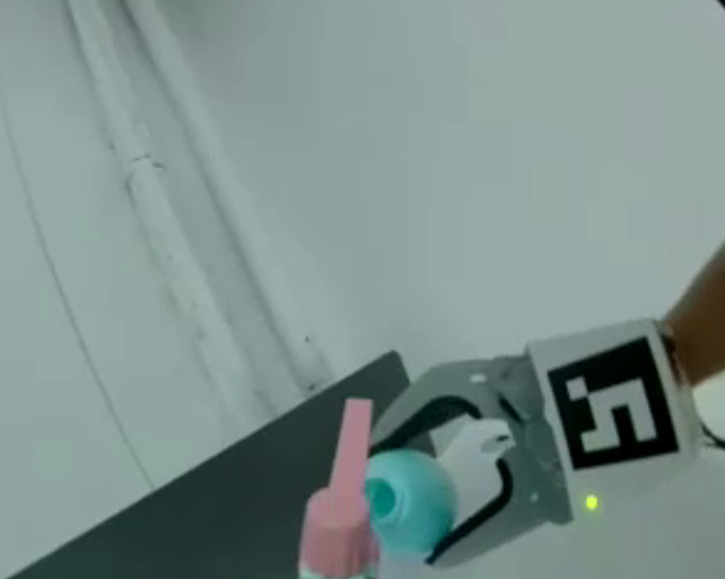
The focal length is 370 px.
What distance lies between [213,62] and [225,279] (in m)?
0.67

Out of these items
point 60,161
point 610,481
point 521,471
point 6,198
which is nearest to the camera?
point 610,481

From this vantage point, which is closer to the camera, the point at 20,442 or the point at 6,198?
the point at 20,442

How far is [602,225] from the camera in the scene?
64.8 cm

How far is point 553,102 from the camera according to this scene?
2.223 ft

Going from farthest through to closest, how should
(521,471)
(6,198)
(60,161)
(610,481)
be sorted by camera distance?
(60,161) → (6,198) → (521,471) → (610,481)

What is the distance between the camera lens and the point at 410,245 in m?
0.82

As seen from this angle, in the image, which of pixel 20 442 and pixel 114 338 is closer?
pixel 20 442

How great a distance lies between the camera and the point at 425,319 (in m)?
0.82

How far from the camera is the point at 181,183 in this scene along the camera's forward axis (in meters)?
0.88

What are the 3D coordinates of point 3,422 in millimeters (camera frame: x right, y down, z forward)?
(-550, 169, 393)

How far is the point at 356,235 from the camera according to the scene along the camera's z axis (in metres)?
0.87

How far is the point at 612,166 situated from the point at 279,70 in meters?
0.76

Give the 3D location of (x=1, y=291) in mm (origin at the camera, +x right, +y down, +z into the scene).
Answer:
(-599, -37, 474)

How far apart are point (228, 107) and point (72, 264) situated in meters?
0.62

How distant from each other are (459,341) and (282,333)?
399 millimetres

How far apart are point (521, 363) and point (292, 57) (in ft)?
3.15

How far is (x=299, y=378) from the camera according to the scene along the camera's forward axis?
0.84m

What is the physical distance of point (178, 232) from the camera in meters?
0.70

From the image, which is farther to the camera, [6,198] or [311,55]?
[311,55]

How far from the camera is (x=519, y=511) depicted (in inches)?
7.56

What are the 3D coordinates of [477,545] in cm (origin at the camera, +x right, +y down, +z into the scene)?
(7.7, 15.4, 19.3)

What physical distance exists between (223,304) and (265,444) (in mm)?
457
